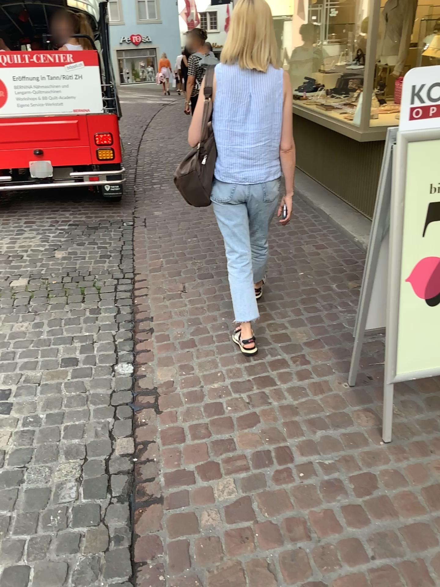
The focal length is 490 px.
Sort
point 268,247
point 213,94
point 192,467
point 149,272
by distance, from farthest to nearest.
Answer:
1. point 268,247
2. point 149,272
3. point 213,94
4. point 192,467

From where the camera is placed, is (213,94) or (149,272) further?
(149,272)

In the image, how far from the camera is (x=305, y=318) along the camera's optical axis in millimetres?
2811

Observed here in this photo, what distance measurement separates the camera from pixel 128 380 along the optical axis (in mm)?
2410

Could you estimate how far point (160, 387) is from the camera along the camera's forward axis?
2355mm

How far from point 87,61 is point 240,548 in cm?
392

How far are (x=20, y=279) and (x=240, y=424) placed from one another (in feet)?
6.86

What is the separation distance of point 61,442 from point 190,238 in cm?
235

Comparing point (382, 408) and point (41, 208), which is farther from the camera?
point (41, 208)

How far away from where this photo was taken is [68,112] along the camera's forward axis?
423 cm

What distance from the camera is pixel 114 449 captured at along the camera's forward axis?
2000 millimetres

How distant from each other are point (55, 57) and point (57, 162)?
0.86 metres

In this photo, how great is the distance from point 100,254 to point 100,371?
156cm

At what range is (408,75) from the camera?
5.28 feet

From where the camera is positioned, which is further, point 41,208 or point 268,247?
point 41,208

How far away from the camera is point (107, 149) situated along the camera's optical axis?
4449 mm

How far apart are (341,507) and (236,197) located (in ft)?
4.53

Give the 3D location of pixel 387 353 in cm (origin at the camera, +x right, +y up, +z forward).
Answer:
(65, -25, 188)

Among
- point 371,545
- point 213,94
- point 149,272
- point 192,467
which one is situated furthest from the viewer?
point 149,272

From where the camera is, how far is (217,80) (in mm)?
2098

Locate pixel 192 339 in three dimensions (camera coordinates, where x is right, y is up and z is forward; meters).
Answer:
(-0.15, -0.29, 2.71)

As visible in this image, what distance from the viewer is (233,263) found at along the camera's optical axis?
2.42m

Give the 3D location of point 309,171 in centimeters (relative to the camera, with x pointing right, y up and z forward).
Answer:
(85, 108, 459)
